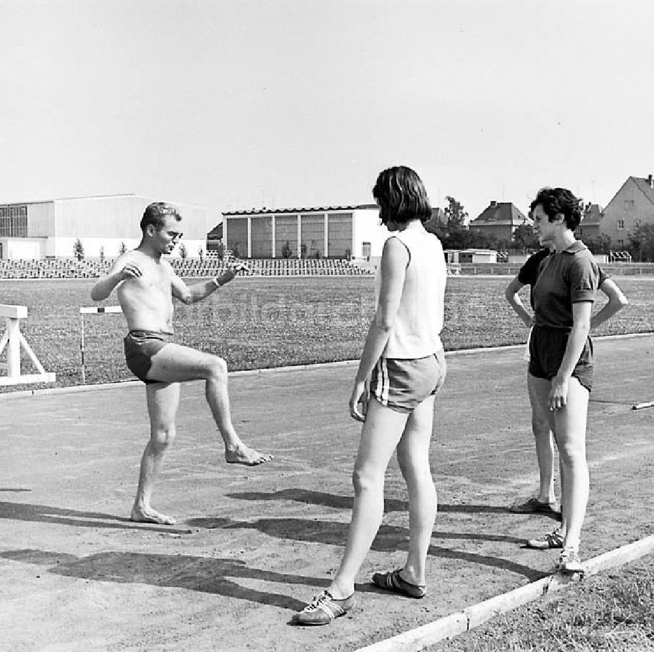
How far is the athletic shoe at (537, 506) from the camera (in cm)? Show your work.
Opposite edges: (510, 508), (560, 512)
True span parallel to the image plane ~ 32.9 cm
Apparent span = sqrt((560 - 510)**2 + (512 - 508)**2) = 50 px
Focal length ~ 1030 px
Depth = focal length * true span / apparent span = 1030 * 32.9 / 50 = 677.7 cm
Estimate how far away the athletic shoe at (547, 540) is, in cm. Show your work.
Opposite edges: (526, 541), (564, 538)
True span parallel to the image plane ~ 21.7 cm
Apparent span = sqrt((564 - 526)**2 + (541 - 538)**2) = 38 px
Depth = focal length * true span / apparent span = 1030 * 21.7 / 38 = 588.2 cm
